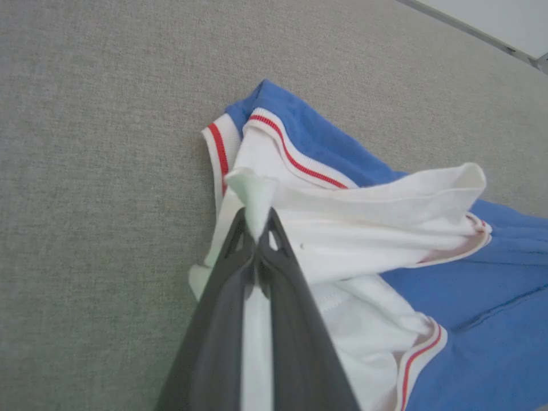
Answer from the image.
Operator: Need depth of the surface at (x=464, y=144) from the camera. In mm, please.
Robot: 263 mm
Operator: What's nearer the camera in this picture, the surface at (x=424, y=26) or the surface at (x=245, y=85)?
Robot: the surface at (x=245, y=85)
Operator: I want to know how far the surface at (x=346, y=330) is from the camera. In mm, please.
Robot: 155 mm
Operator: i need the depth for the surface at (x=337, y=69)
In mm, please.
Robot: 218 mm
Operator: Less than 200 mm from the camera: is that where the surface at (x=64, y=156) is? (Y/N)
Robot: Y
